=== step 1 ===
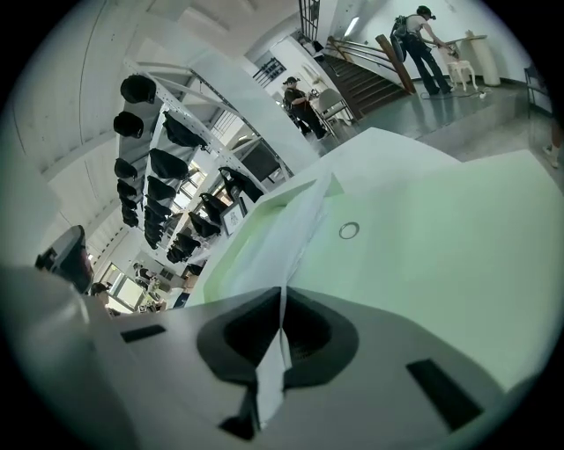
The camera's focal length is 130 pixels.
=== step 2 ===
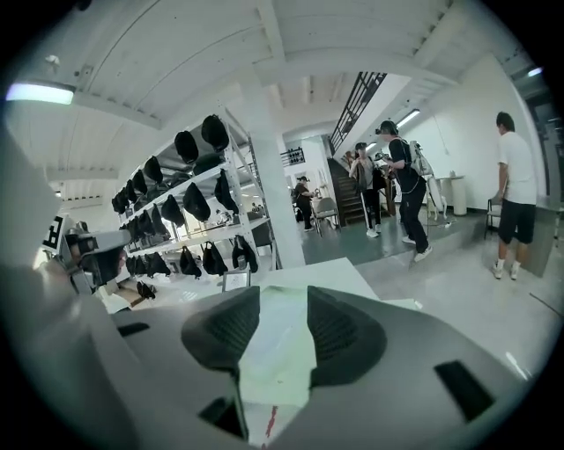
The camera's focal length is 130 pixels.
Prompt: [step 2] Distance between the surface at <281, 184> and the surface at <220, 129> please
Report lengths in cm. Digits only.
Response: 66

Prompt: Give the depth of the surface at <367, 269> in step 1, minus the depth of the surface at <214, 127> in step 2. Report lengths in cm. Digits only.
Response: -52

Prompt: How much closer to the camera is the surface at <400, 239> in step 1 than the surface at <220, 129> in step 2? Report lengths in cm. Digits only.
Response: 55

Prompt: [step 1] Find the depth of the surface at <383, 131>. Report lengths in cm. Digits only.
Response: 26

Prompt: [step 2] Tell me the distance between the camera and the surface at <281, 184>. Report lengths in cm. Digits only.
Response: 117

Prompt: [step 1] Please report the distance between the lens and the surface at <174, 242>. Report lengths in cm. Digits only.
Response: 126

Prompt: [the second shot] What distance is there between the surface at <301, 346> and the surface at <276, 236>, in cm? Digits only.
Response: 100

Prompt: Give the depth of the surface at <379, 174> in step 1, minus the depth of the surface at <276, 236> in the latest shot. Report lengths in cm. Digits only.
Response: -106

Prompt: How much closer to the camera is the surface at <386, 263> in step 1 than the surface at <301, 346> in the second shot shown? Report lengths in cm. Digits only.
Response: 15

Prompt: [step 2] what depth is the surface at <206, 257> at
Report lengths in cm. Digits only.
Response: 81

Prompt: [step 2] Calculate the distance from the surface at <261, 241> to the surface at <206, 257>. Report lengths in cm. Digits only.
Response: 76

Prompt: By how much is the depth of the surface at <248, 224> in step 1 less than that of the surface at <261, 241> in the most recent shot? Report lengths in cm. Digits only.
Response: 120

